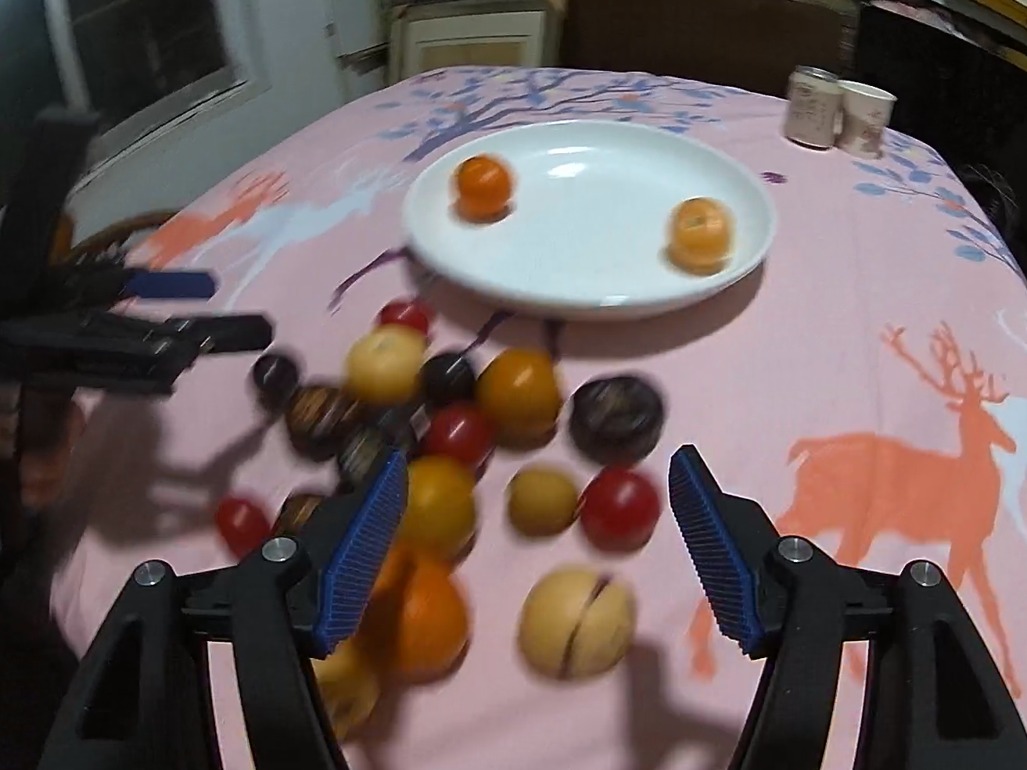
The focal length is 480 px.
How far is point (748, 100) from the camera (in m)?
0.580
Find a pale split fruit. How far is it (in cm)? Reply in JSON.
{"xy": [577, 620], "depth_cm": 13.0}
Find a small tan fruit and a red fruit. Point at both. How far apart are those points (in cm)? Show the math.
Small tan fruit: pixel (542, 500), depth ≈ 17.3 cm
Red fruit: pixel (620, 508), depth ≈ 16.6 cm
Offset across the image ≈ 2.9 cm
Depth offset = 17.3 − 16.6 = 0.7 cm
Distance = √(offset across the image² + depth offset²) = √(2.9² + 0.7²) = 3.0 cm
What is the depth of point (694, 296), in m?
0.237
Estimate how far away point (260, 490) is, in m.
0.196
